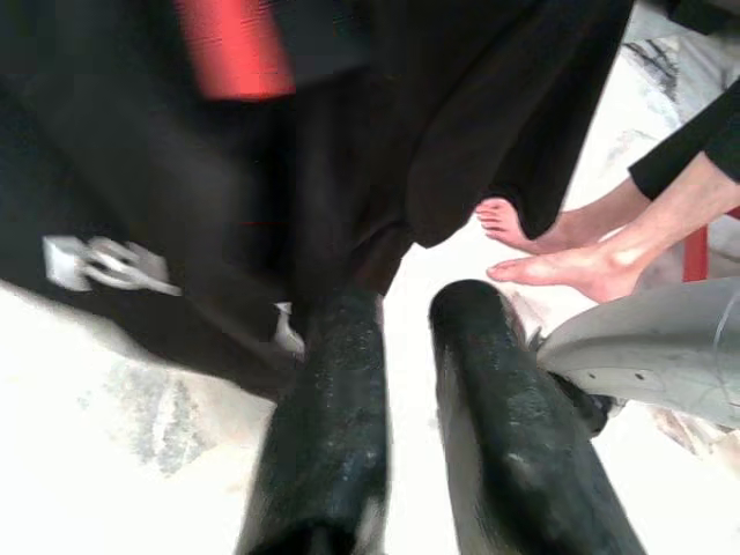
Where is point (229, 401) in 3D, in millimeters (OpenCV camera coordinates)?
(-223, 193, 705)

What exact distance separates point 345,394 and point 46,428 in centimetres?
76.6

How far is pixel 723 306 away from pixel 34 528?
2.599 feet

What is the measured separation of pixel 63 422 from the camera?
65.0 cm

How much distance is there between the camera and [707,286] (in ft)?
0.983

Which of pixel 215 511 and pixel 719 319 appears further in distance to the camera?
pixel 215 511

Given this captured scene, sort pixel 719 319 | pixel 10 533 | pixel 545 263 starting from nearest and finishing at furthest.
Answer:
pixel 719 319 → pixel 10 533 → pixel 545 263

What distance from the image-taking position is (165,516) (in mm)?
635

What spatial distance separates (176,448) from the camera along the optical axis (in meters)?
0.667

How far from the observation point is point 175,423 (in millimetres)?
678

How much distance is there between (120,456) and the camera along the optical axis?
2.131 feet

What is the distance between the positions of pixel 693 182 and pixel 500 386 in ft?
2.498

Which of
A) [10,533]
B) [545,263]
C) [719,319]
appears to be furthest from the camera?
[545,263]

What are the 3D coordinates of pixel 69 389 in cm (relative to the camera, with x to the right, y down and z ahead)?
(-44.2, 16.5, 66.6)

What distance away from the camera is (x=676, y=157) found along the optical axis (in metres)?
0.716

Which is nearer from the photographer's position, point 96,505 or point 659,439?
point 96,505

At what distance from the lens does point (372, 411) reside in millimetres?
59

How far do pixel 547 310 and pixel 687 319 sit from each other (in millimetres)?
650

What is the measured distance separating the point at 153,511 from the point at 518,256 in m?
0.748

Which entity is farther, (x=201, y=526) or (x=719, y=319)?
(x=201, y=526)

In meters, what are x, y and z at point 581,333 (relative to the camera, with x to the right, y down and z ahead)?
(0.171, 0.049, 0.389)

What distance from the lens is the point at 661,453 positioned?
88.4 cm

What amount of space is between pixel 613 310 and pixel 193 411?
0.588m
